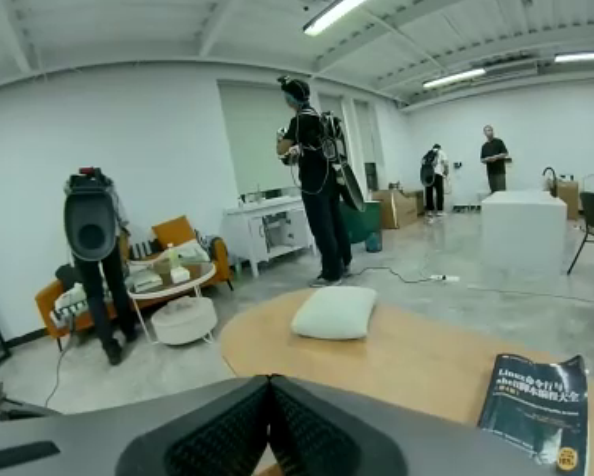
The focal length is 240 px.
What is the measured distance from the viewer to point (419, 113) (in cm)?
507.4

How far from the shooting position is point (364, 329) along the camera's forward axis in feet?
1.768

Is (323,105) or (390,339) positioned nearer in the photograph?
(390,339)

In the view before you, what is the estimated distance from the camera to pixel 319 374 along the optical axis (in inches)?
18.67

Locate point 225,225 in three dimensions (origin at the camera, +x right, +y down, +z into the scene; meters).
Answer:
(-0.872, -0.161, 2.836)

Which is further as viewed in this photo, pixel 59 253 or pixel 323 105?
pixel 323 105

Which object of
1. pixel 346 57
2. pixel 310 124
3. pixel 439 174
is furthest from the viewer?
pixel 439 174

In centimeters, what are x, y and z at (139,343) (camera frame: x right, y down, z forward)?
(-113.5, 75.8, 141.9)

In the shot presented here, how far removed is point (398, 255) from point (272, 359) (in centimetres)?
242.0

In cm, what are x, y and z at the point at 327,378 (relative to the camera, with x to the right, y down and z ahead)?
(7.0, 29.4, 45.6)

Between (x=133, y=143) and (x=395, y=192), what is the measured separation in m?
3.882

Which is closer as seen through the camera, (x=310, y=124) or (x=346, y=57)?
(x=310, y=124)

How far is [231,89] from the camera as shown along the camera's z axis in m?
2.943

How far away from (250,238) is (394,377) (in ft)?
7.107

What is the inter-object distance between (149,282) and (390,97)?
5.593 meters

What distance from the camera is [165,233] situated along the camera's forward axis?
2305 millimetres

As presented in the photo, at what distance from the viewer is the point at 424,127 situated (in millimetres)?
5085

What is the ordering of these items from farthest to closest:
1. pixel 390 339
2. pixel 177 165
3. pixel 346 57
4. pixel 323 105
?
pixel 323 105, pixel 346 57, pixel 177 165, pixel 390 339

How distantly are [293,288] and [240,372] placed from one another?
1632mm

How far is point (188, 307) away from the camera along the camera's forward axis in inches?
59.54

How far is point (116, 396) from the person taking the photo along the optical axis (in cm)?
90.9

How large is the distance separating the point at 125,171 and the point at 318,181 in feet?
6.560

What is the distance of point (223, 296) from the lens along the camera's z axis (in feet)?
6.962
